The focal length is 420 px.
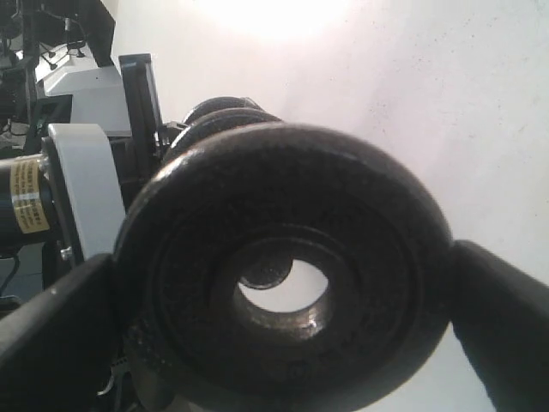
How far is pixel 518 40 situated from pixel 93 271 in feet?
0.837

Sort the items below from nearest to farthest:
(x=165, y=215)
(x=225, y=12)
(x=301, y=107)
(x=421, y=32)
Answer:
1. (x=165, y=215)
2. (x=421, y=32)
3. (x=301, y=107)
4. (x=225, y=12)

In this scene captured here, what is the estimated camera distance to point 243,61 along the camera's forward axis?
51.0 cm

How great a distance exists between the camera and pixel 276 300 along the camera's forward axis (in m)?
0.410

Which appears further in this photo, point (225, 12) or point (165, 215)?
point (225, 12)

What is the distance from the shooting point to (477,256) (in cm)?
9.4

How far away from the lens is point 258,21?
48.7 cm

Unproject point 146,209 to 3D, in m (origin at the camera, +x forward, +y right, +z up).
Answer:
(0.092, -0.028, -0.005)

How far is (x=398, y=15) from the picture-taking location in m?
0.317

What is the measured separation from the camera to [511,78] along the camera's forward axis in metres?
0.245

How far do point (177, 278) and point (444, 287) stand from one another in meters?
0.062

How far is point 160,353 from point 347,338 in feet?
0.147

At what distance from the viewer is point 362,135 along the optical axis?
13.25 inches

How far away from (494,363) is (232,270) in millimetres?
59

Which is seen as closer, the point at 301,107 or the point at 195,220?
the point at 195,220

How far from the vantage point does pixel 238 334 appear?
103mm

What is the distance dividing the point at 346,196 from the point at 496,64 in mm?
212

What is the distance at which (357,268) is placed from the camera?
9.7cm

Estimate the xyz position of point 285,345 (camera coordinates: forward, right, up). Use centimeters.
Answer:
(10.5, 0.3, -3.9)

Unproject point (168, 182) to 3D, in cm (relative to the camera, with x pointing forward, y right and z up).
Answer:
(9.1, -2.3, 0.1)

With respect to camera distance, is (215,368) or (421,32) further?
(421,32)

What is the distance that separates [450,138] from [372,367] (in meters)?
0.205

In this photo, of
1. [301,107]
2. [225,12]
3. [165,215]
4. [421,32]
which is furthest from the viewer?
[225,12]
